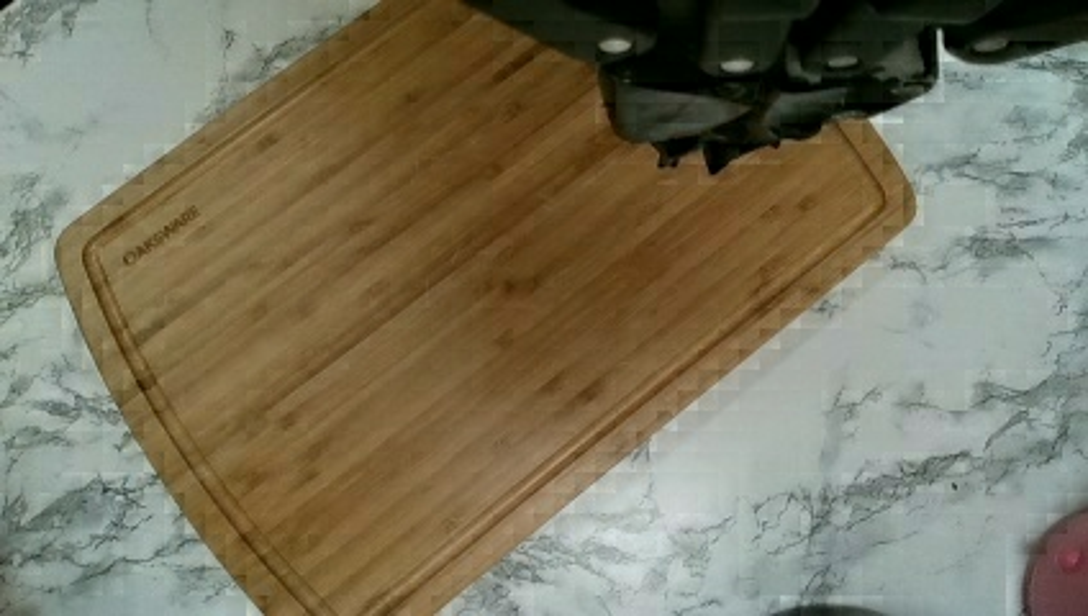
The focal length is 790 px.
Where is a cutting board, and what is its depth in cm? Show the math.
Location: (488, 334)
Opposite edges: (310, 51), (629, 450)
Span in pixels = √((629 − 310)² + (450 − 51)²) = 511 px
Physical span ≈ 29.1 cm
Depth = focal length × physical span / span in pixels = 790 × 29.1 / 511 = 45.0 cm
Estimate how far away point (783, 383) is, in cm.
42.7
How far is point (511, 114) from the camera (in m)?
0.450
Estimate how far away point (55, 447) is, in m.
0.426
